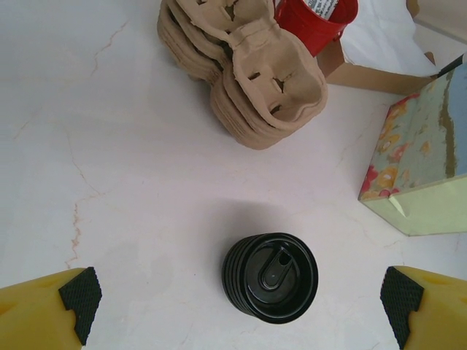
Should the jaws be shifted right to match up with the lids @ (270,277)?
yes
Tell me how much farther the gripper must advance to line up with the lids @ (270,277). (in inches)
6.5 inches
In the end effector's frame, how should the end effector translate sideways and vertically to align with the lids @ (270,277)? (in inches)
right by 1.5 inches, then down by 6.6 inches
